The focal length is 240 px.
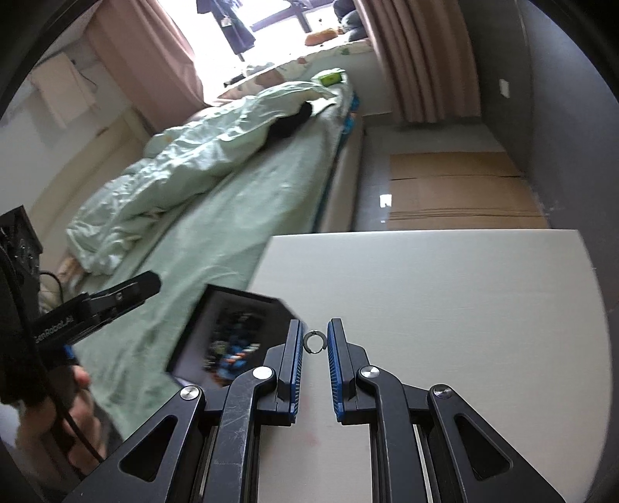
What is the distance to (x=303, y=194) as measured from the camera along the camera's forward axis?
1.514ft

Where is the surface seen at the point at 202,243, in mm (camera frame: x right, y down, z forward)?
(-209, -44, 417)

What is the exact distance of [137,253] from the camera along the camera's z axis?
1.860 ft

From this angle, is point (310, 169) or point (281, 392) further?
point (310, 169)

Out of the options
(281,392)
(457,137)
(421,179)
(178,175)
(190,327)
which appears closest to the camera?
(281,392)

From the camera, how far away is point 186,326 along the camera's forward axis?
0.219 metres

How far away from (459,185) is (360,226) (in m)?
0.478

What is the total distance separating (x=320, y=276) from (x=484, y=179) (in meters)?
0.992

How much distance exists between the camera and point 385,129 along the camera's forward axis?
1.321 metres

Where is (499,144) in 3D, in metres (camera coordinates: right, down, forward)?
(1.029, -0.672, 0.879)

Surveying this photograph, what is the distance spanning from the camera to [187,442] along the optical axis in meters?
0.046

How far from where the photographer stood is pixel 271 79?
123.1 centimetres

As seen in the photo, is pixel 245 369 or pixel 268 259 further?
pixel 268 259

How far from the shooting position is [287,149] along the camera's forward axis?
0.544 m

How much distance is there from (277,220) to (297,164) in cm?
18.1

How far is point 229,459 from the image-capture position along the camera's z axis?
4.2 cm

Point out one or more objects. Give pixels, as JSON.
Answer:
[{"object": "small thin metal ring", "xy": [314, 341]}]

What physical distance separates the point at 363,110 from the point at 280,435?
169.4 centimetres
